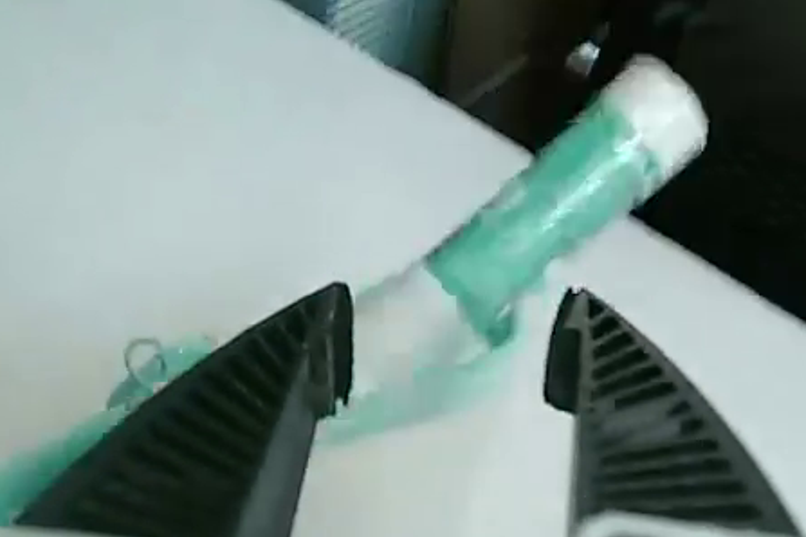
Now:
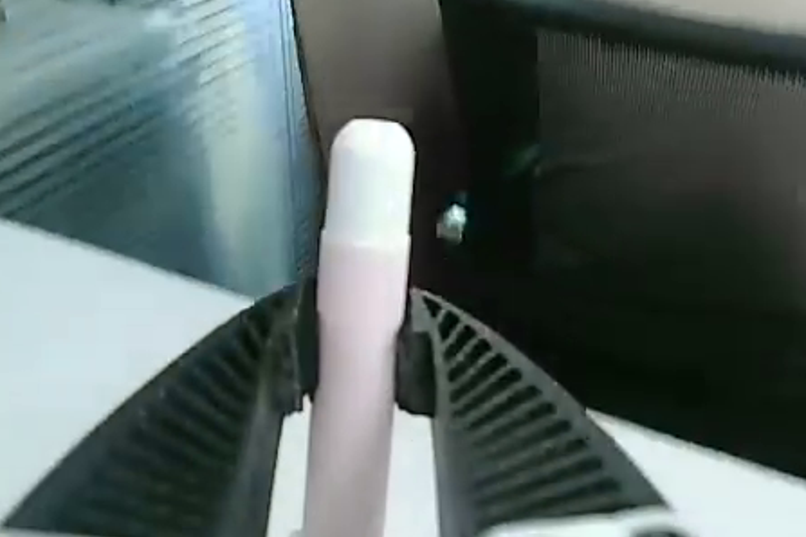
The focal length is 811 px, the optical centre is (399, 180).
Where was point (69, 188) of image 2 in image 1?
out of view
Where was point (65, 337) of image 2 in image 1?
[229, 50]
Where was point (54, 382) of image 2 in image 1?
[217, 87]
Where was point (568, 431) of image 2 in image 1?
on the gripper
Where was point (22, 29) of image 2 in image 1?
out of view
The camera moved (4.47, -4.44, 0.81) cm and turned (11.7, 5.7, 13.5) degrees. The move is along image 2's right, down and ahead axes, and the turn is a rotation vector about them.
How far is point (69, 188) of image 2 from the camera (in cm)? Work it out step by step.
Match in image 1: out of view, so can't triangulate
Estimated depth: about 88.4 cm
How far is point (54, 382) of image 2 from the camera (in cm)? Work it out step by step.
Match in image 1: (217, 87)
Lens distortion: small
Without the rotation = (217, 87) rotated by (-11.7, -5.7, -13.5) degrees = (132, 308)
Shift in x = 132 - 54 = 78 px
Pixels from centre = 132 - 399 = -267 px
Depth = (focal length * move right - pixels from centre * move ahead) / shift = (811 * 4.47 - (-267) * 0.81) / 78 = (3625.17 - (-216.27)) / 78 = 3841.44 / 78 = 49.2 cm
